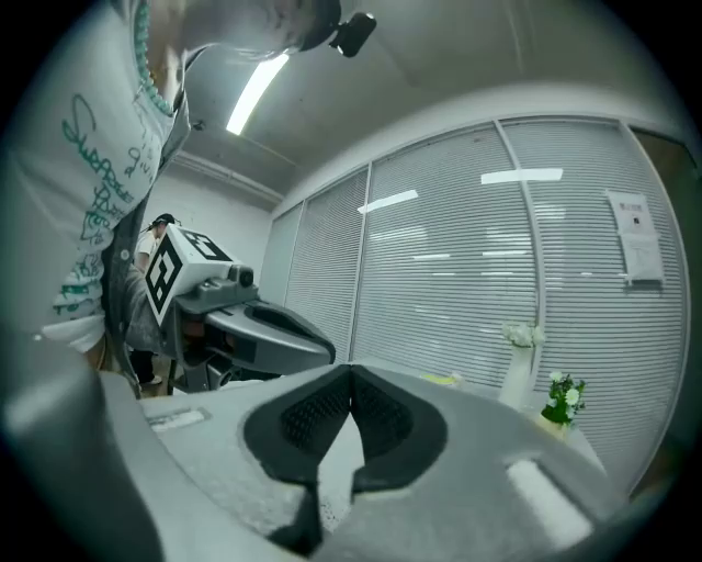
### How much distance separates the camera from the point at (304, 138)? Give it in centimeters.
232.3 centimeters

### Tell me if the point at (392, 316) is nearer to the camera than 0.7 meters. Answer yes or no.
No

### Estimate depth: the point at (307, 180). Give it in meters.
2.360 meters

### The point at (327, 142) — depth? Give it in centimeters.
226.6 centimeters

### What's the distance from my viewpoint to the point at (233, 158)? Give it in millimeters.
2294 millimeters

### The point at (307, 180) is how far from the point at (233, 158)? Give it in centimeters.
170.6 centimeters

